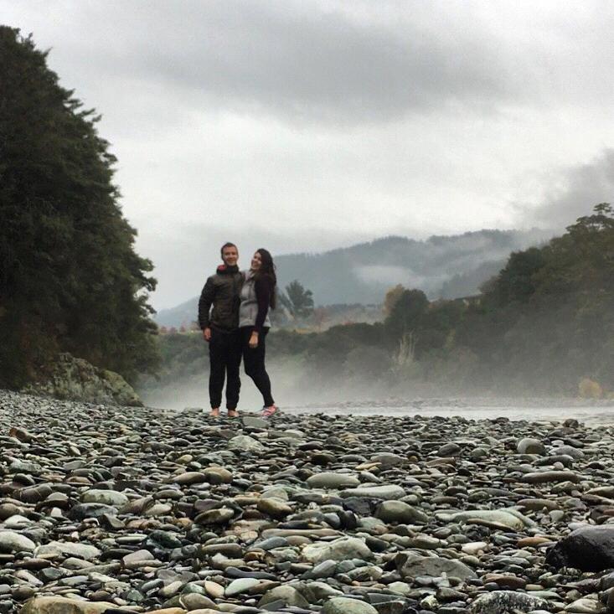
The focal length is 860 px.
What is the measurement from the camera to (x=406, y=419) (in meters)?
16.5

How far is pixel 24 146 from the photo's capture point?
1236 inches

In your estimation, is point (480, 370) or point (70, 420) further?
point (480, 370)

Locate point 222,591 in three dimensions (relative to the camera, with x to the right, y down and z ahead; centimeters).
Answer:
(-41, 137, 413)

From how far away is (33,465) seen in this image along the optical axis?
7488 millimetres

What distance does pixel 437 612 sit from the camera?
151 inches

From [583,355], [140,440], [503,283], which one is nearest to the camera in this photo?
[140,440]

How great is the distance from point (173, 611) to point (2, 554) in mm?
1497

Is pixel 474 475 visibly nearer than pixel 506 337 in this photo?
Yes

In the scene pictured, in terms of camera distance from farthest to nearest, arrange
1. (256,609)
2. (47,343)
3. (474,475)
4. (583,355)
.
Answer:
(583,355) → (47,343) → (474,475) → (256,609)

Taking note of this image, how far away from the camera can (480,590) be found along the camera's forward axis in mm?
4176

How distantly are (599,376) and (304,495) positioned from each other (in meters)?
58.3

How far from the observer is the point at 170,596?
4.10 metres

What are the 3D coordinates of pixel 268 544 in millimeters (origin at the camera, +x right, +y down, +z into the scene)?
(-224, 1377, 4969)

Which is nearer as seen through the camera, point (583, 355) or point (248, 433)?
point (248, 433)

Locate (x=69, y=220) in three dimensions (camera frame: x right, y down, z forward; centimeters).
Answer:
(-881, -319, 3167)

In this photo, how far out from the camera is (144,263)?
4475cm

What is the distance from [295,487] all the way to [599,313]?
2275 inches

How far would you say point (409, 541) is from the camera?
5.09 m

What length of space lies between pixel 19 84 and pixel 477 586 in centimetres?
3286

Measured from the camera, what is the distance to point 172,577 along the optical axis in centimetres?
438

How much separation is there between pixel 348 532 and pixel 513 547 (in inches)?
39.8

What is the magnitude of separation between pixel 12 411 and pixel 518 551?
1226 cm
